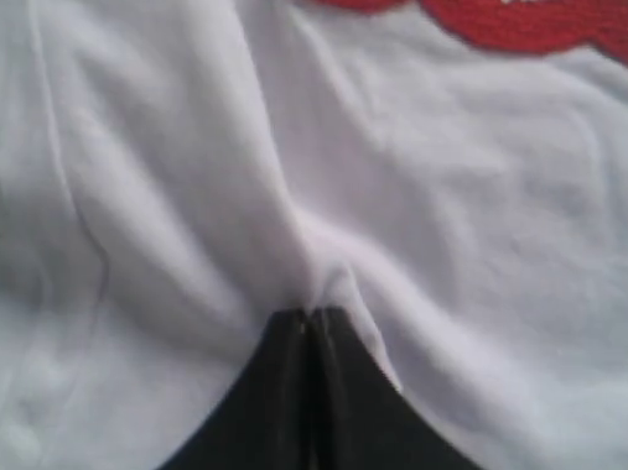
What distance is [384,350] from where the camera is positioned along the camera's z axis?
0.12 m

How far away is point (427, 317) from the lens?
0.407ft

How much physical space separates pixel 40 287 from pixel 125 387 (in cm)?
2.8

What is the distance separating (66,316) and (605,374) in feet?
0.36

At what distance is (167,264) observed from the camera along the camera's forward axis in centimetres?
12.1

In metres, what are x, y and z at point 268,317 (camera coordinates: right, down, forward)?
(-0.009, 0.017, 0.124)

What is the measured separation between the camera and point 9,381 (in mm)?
122

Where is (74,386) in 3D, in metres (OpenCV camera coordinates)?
(-0.047, 0.030, 0.121)

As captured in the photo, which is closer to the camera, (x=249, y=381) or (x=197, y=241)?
(x=249, y=381)

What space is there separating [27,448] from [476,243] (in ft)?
0.31

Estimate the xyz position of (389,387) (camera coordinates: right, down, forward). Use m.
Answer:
(0.011, 0.022, 0.089)

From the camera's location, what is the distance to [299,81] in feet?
0.43

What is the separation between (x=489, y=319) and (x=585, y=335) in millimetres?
19

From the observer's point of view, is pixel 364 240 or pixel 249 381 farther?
pixel 364 240

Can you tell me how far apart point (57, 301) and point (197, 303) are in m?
0.03

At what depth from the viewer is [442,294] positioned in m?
0.13

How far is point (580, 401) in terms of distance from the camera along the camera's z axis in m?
0.12

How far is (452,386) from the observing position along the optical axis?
0.400 ft

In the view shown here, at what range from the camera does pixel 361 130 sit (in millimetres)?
127

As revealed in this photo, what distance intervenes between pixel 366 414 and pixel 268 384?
0.052 feet
